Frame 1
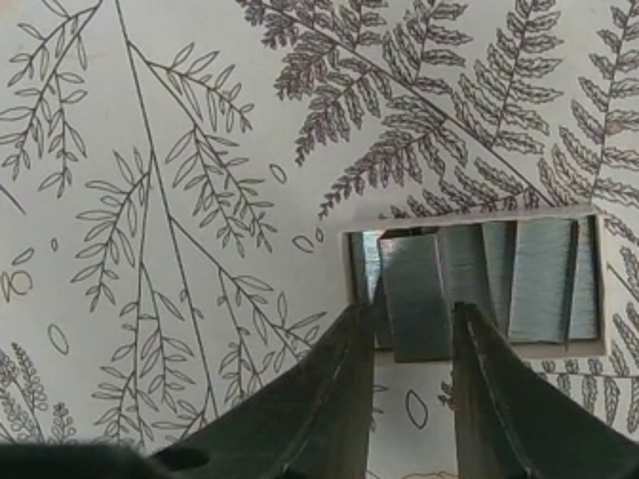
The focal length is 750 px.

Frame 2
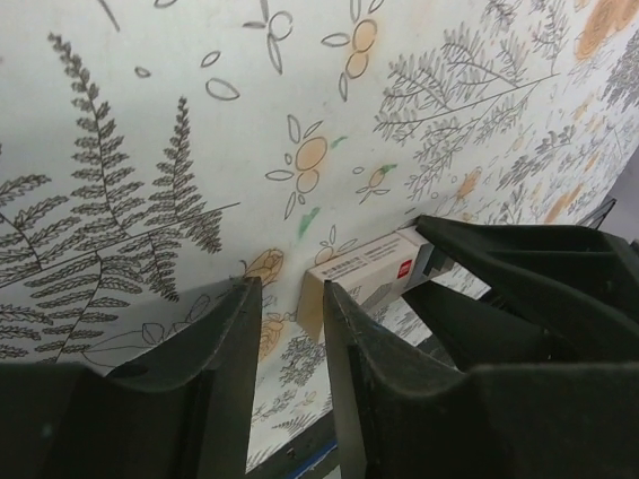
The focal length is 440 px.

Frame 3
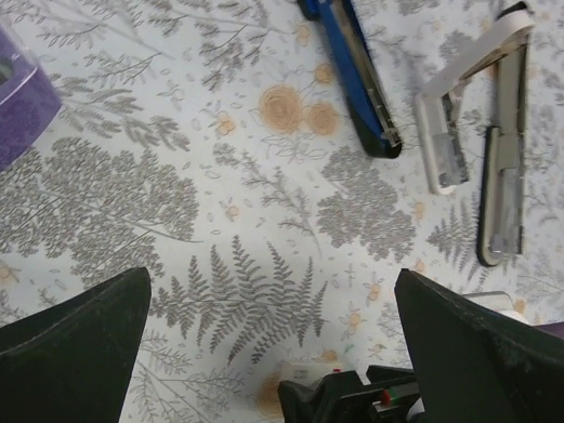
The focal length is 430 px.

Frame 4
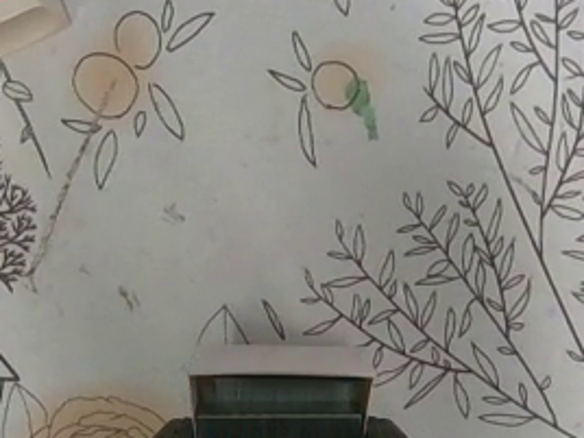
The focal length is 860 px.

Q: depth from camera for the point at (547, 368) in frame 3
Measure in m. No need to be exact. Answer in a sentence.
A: The estimated depth of the point at (547, 368) in frame 3 from the camera is 0.07 metres.
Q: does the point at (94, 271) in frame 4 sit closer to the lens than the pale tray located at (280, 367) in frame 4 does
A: no
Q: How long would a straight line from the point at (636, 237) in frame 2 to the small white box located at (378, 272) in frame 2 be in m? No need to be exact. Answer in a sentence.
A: In the real scene, the point at (636, 237) in frame 2 and the small white box located at (378, 272) in frame 2 are separated by 0.64 metres, point to point.
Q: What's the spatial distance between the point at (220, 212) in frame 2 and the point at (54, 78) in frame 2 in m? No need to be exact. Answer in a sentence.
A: The point at (220, 212) in frame 2 and the point at (54, 78) in frame 2 sit about 0.06 metres from each other.
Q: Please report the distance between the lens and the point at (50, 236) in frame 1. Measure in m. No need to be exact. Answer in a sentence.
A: The estimated depth of the point at (50, 236) in frame 1 from the camera is 0.19 metres.
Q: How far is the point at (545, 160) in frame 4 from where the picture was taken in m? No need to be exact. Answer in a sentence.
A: The scene depth at the point at (545, 160) in frame 4 is 0.14 metres.
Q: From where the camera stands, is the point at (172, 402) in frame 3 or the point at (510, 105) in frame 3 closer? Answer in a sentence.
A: Of the point at (172, 402) in frame 3 and the point at (510, 105) in frame 3, the lower depth value goes to the point at (172, 402) in frame 3.
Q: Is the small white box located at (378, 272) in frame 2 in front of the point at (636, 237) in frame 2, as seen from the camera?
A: yes
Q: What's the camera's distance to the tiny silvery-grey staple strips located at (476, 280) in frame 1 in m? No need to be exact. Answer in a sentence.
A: The tiny silvery-grey staple strips located at (476, 280) in frame 1 lies at roughly 0.15 metres from the camera.
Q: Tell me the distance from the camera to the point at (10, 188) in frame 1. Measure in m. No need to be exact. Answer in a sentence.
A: Looking through the camera, the point at (10, 188) in frame 1 is about 0.19 metres away.
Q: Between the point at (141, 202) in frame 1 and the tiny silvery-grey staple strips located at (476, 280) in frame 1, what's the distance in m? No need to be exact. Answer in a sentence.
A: The Euclidean distance from the point at (141, 202) in frame 1 to the tiny silvery-grey staple strips located at (476, 280) in frame 1 measures 0.08 metres.
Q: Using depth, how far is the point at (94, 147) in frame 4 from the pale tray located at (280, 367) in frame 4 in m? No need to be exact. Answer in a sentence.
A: As the crow flies, the point at (94, 147) in frame 4 to the pale tray located at (280, 367) in frame 4 is 0.06 metres.
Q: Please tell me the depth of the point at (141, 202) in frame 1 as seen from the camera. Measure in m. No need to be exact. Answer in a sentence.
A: The range from the camera to the point at (141, 202) in frame 1 is 0.18 metres.
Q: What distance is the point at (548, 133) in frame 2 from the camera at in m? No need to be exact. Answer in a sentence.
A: The distance between the lens and the point at (548, 133) in frame 2 is 0.29 metres.
